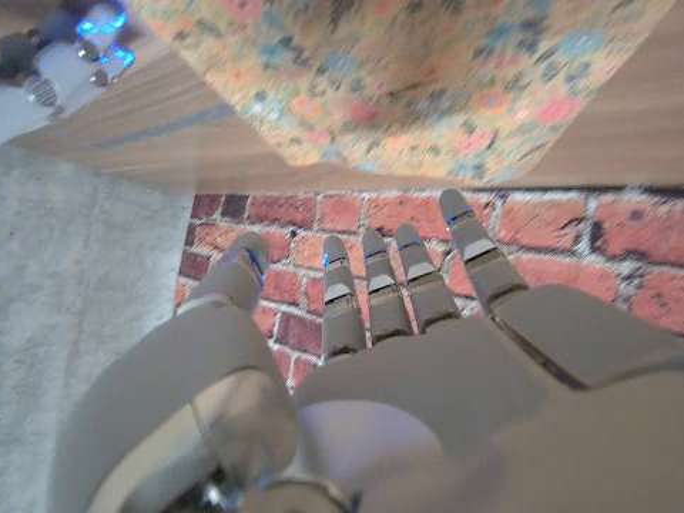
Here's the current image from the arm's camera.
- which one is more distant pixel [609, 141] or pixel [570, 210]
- Pixel [570, 210]
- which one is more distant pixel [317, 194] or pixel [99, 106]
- Pixel [317, 194]
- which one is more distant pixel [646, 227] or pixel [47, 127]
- Pixel [47, 127]
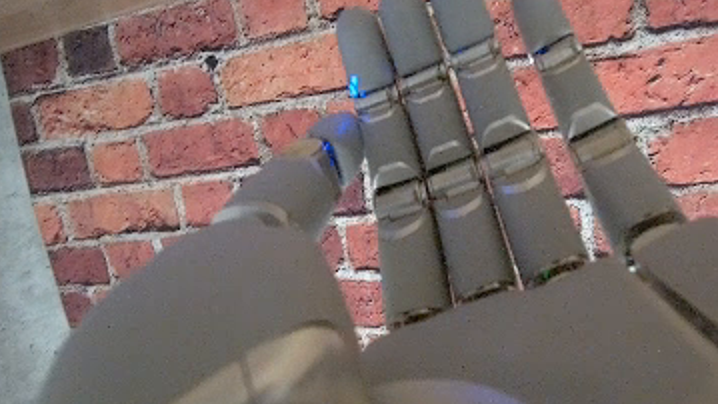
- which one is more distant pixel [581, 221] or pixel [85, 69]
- Pixel [85, 69]
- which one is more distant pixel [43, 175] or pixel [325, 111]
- Pixel [43, 175]
